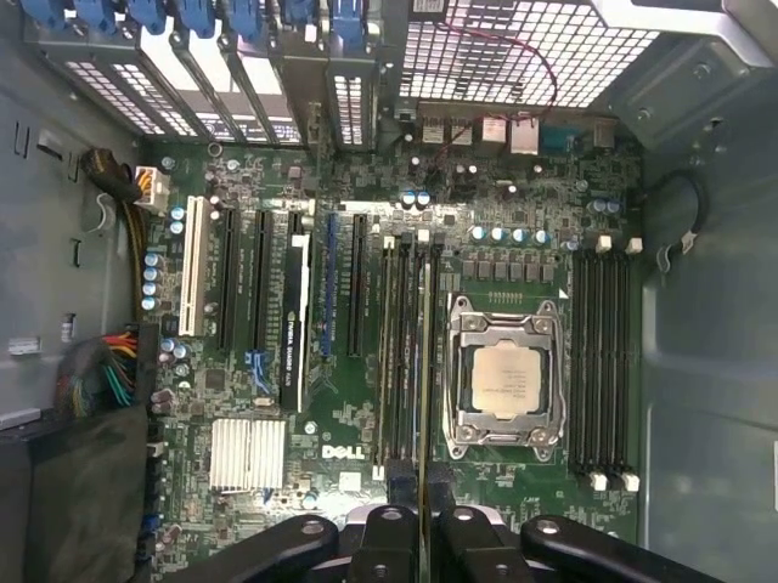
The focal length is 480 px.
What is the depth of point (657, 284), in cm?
30.8
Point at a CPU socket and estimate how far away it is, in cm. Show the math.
Position in the image: (503, 400)
Edge pixels: (502, 445), (506, 314)
Size in pixels = √((506 - 502)² + (445 - 314)²) = 131 px
True size ≈ 8.3 cm
Distance from the camera = focal length · true size / size in pixels = 480 · 8.3 / 131 = 30.4 cm
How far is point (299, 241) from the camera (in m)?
0.25
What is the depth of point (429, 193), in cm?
31.5
